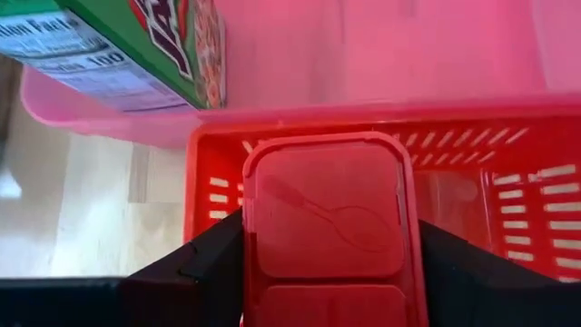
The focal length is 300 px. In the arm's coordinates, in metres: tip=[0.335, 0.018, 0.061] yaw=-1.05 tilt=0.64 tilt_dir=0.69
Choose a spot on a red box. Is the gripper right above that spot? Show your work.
Red box: at (328, 209)
Going straight down, the gripper lands at: (320, 217)
Error right in the picture ≈ 0.004 m
Error up in the picture ≈ -0.001 m
Picture right, in the arm's axes = (cos(yaw), sin(yaw)) = (cos(-1.05), sin(-1.05)) = (0.498, -0.867)
Picture up, in the arm's axes = (-sin(yaw), cos(yaw)) = (0.867, 0.498)
Move = error right · picture right + error up · picture up = 0.004 · (0.498, -0.867) + (-0.001) · (0.867, 0.498) = (0.001, -0.004) m
Goal = tip + move = (0.335, 0.018) + (0.001, -0.004) = (0.336, 0.014) m
Distance to move = √(0.001² + (-0.004)²) = 0.004 m
Lined up (within 0.02 m)? 0.004 < 0.02, so yes
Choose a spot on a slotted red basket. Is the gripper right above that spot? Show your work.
Slotted red basket: at (508, 182)
Going straight down, the gripper lands at: (320, 217)
Error right in the picture ≈ 0.088 m
Error up in the picture ≈ 0.019 m
Picture right, in the arm's axes = (cos(yaw), sin(yaw)) = (cos(-1.05), sin(-1.05)) = (0.498, -0.867)
Picture up, in the arm's axes = (-sin(yaw), cos(yaw)) = (0.867, 0.498)
Move = error right · picture right + error up · picture up = 0.088 · (0.498, -0.867) + 0.019 · (0.867, 0.498) = (0.060, -0.067) m
Goal = tip + move = (0.335, 0.018) + (0.060, -0.067) = (0.395, -0.049) m
Distance to move = √(0.060² + (-0.067)²) = 0.090 m
Lined up (within 0.02 m)? 0.090 ≥ 0.02, so no
